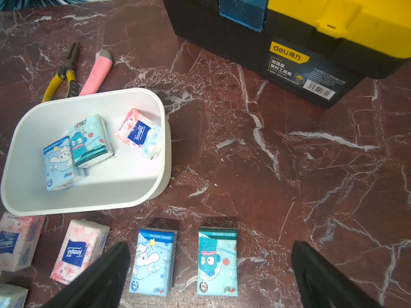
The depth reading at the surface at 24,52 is 42 cm.
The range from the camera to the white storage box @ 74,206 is 24 cm.
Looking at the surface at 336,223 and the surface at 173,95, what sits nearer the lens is the surface at 336,223.
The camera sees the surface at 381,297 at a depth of 22 cm.
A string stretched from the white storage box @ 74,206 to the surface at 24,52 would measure 42 cm.
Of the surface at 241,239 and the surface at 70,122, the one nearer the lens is the surface at 241,239.
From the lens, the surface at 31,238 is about 29 cm away.
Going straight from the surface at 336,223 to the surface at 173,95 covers 33 cm.
